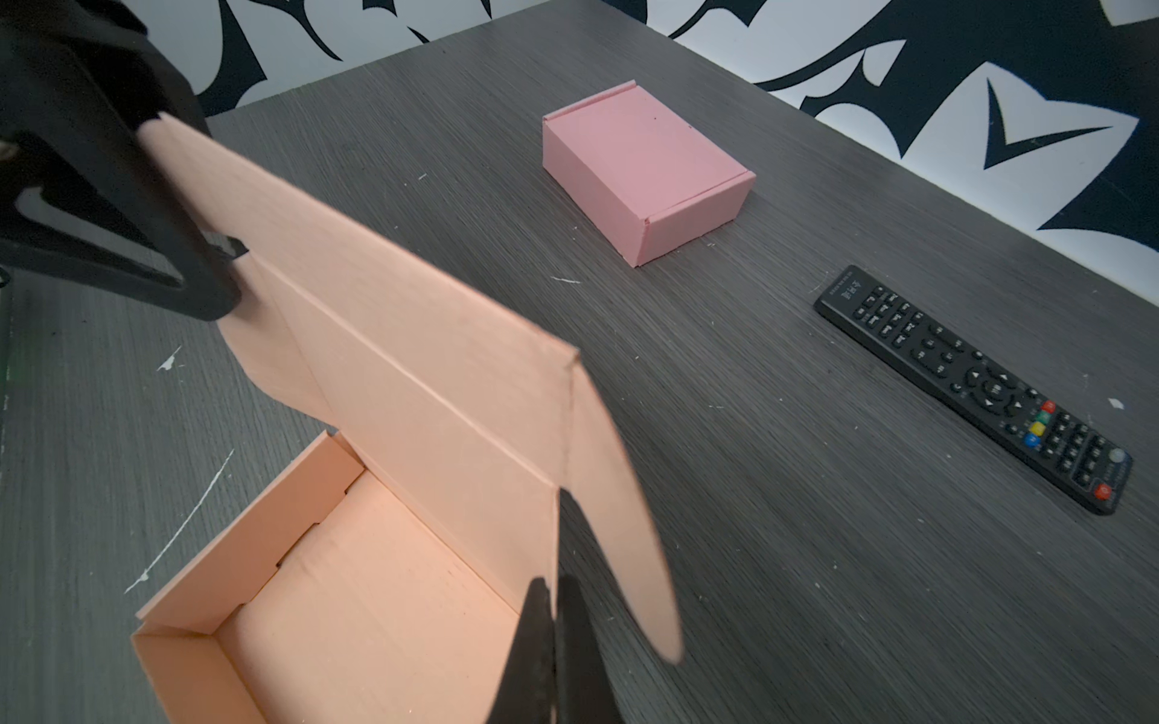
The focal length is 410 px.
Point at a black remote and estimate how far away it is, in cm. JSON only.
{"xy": [973, 388], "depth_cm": 24.4}
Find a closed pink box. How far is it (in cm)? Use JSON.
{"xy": [646, 169], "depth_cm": 31.7}
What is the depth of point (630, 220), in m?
0.30
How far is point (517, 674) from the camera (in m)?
0.07
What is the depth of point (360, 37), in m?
0.55
